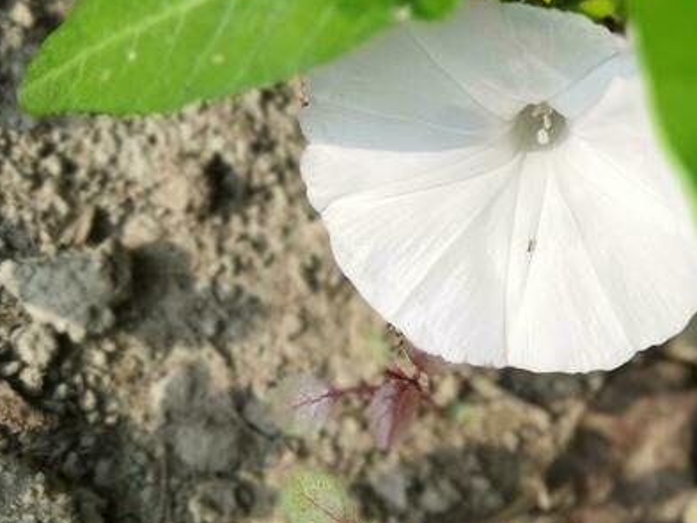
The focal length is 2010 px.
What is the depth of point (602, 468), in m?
0.379
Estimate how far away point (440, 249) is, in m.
0.312
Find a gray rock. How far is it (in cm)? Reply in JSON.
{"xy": [68, 289], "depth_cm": 34.3}
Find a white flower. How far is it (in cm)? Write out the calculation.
Location: (502, 190)
Opposite edges: (332, 62), (680, 328)
Apparent size = sqrt((680 - 332)^2 + (328 - 62)^2) = 438 px
Physical size: about 6.7 cm
Depth = focal length * physical size / apparent size = 2010 * 6.7 / 438 = 30.7 cm
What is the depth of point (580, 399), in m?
0.380
